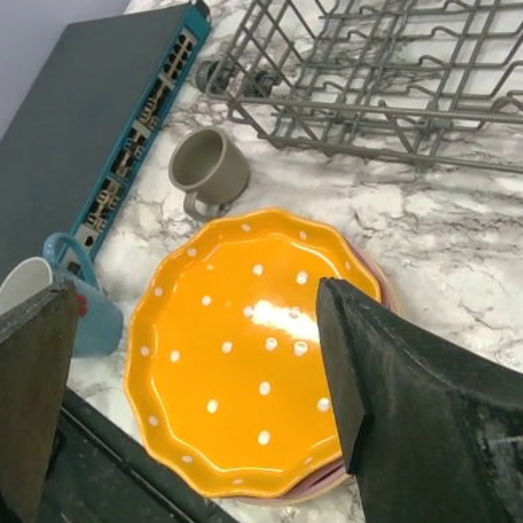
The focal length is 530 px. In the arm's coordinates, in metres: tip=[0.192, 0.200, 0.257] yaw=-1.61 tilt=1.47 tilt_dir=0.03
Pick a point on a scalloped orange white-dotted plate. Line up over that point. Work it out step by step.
Scalloped orange white-dotted plate: pixel (225, 373)
Where the gripper would land: (442, 437)
Error right in the image ≈ -0.124 m
Error up in the image ≈ 0.050 m
Image right, in the arm's axes = (cos(yaw), sin(yaw)) = (cos(-1.61), sin(-1.61)) = (-0.039, -0.999)
Image up, in the arm's axes = (-sin(yaw), cos(yaw)) = (0.999, -0.039)
Move = error right × image right + error up × image up = -0.124 × (-0.039, -0.999) + 0.050 × (0.999, -0.039) = (0.055, 0.122) m
Goal = tip + move = (0.192, 0.200) + (0.055, 0.122) = (0.247, 0.322) m
Length of the move = √(0.055² + 0.122²) = 0.134 m
Lined up before the move (within 0.02 m)? 0.134 ≥ 0.02, so no
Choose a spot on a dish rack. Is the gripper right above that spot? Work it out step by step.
Dish rack: pixel (490, 54)
Where the gripper would land: (442, 437)
Error right in the image ≈ 0.104 m
Error up in the image ≈ 0.270 m
Image right, in the arm's axes = (cos(yaw), sin(yaw)) = (cos(-1.61), sin(-1.61)) = (-0.039, -0.999)
Image up, in the arm's axes = (-sin(yaw), cos(yaw)) = (0.999, -0.039)
Move = error right × image right + error up × image up = 0.104 × (-0.039, -0.999) + 0.270 × (0.999, -0.039) = (0.266, -0.114) m
Goal = tip + move = (0.192, 0.200) + (0.266, -0.114) = (0.458, 0.086) m
Length of the move = √(0.266² + (-0.114)²) = 0.289 m
Lined up (within 0.02 m)? 0.289 ≥ 0.02, so no
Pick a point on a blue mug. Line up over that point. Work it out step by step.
Blue mug: pixel (100, 321)
Where the gripper would land: (442, 437)
Error right in the image ≈ -0.272 m
Error up in the image ≈ 0.129 m
Image right, in the arm's axes = (cos(yaw), sin(yaw)) = (cos(-1.61), sin(-1.61)) = (-0.039, -0.999)
Image up, in the arm's axes = (-sin(yaw), cos(yaw)) = (0.999, -0.039)
Move = error right × image right + error up × image up = -0.272 × (-0.039, -0.999) + 0.129 × (0.999, -0.039) = (0.139, 0.267) m
Goal = tip + move = (0.192, 0.200) + (0.139, 0.267) = (0.331, 0.467) m
Length of the move = √(0.139² + 0.267²) = 0.301 m
Lined up before the move (within 0.02 m)? 0.301 ≥ 0.02, so no
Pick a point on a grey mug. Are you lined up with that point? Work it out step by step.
Grey mug: pixel (213, 174)
Where the gripper would land: (442, 437)
Error right in the image ≈ -0.128 m
Error up in the image ≈ 0.225 m
Image right, in the arm's axes = (cos(yaw), sin(yaw)) = (cos(-1.61), sin(-1.61)) = (-0.039, -0.999)
Image up, in the arm's axes = (-sin(yaw), cos(yaw)) = (0.999, -0.039)
Move = error right × image right + error up × image up = -0.128 × (-0.039, -0.999) + 0.225 × (0.999, -0.039) = (0.230, 0.119) m
Goal = tip + move = (0.192, 0.200) + (0.230, 0.119) = (0.422, 0.319) m
Length of the move = √(0.230² + 0.119²) = 0.259 m
Lined up (within 0.02 m)? 0.259 ≥ 0.02, so no
